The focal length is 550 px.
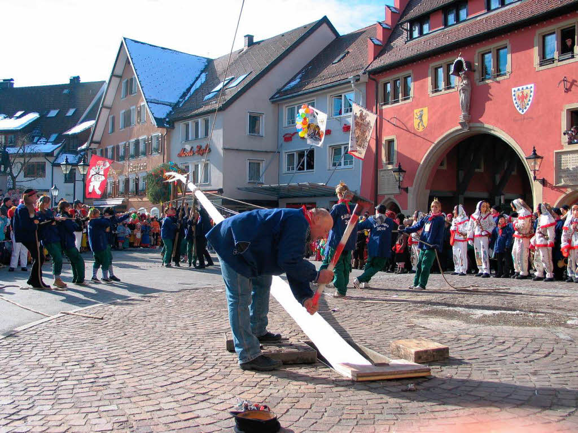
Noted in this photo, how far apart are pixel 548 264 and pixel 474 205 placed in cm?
1699

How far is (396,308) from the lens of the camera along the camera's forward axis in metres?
8.77

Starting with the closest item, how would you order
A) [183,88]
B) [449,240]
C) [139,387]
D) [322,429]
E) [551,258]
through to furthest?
1. [322,429]
2. [139,387]
3. [551,258]
4. [449,240]
5. [183,88]

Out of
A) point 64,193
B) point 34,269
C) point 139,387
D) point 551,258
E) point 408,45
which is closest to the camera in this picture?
point 139,387

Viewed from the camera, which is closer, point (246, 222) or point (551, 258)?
point (246, 222)

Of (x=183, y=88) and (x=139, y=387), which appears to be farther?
(x=183, y=88)

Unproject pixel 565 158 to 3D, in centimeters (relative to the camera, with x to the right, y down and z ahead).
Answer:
(980, -205, 1947)

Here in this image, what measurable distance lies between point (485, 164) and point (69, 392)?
28.4m

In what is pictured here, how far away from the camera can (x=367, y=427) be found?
12.1ft

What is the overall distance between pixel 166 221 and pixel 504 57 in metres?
15.0

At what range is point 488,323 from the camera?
7371 mm

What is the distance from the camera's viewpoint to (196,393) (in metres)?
4.37

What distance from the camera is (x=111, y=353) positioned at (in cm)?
568

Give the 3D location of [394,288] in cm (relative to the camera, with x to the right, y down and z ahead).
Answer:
(225, 155, 1175)

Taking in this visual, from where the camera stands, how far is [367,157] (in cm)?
2895

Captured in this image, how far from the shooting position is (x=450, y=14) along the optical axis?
2498cm

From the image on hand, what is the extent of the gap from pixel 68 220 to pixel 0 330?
459 cm

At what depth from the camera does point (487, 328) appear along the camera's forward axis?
7.01 metres

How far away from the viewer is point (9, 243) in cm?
1638

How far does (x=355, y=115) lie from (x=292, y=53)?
14436mm

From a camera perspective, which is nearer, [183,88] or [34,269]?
[34,269]

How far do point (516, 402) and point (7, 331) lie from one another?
19.3ft

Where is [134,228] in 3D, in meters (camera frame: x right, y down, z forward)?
(-7.89, 0.59, 27.94)
